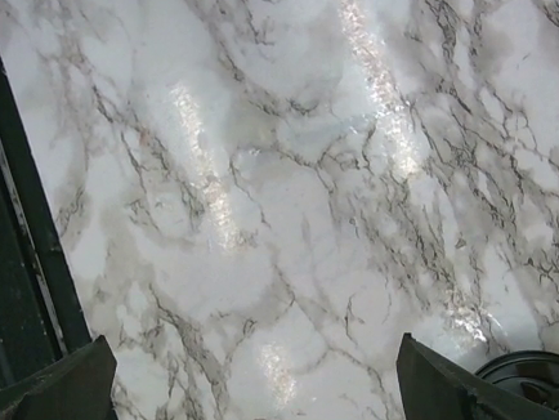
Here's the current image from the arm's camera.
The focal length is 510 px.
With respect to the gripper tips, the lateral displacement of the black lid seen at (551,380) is 17.2 centimeters right.
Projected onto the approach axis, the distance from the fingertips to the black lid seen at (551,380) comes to 6.8 centimeters.
